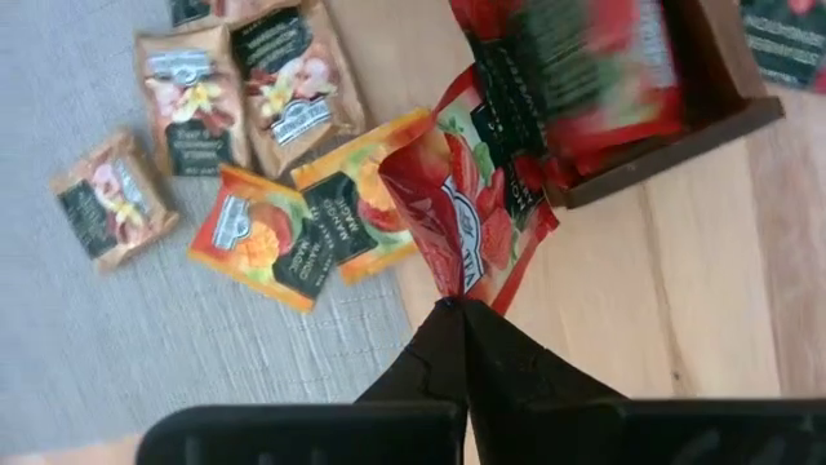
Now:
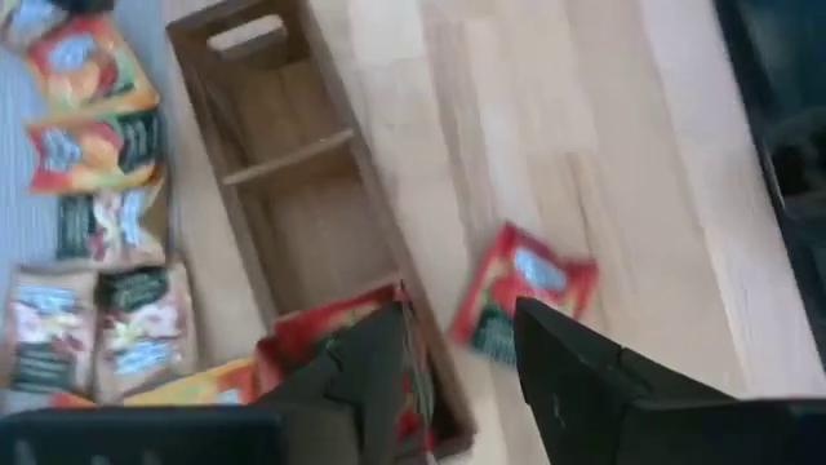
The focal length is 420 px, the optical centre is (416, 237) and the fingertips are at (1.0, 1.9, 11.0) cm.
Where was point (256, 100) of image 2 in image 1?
out of view
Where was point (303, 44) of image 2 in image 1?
out of view
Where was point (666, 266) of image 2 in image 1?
out of view
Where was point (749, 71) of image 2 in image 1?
out of view
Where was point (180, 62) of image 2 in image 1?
out of view
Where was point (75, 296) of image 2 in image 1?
[210, 61]
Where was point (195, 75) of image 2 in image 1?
out of view
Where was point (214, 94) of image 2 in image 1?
out of view
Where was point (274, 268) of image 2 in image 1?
out of view
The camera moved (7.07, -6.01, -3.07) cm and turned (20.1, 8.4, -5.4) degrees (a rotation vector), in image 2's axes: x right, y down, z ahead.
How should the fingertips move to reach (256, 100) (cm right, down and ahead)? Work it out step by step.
Match in image 1: out of view, so can't triangulate
Depth by eye ≈ 25.9 cm
Right of the camera = (x - centre x) × depth / focal length = (256 - 416) × 25.9 / 420 = -9.9 cm
Down from the camera = (y - centre y) × depth / focal length = (100 - 237) × 25.9 / 420 = -8.4 cm
Offset = (right, down, depth) - fingertips = (-9.9, -8.4, 25.9) - (1.0, 1.9, 11.0) = (-10.9, -10.3, 14.9) cm
Between the fingers? no
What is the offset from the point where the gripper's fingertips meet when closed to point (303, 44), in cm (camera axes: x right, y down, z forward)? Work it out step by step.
Match in image 1: out of view, so can't triangulate
Depth by eye ≈ 24.8 cm
Right of the camera = (x - centre x) × depth / focal length = (303 - 416) × 24.8 / 420 = -6.7 cm
Down from the camera = (y - centre y) × depth / focal length = (44 - 237) × 24.8 / 420 = -11.4 cm
Offset = (right, down, depth) - fingertips = (-6.7, -11.4, 24.8) - (1.0, 1.9, 11.0) = (-7.7, -13.3, 13.8) cm
Between the fingers? no
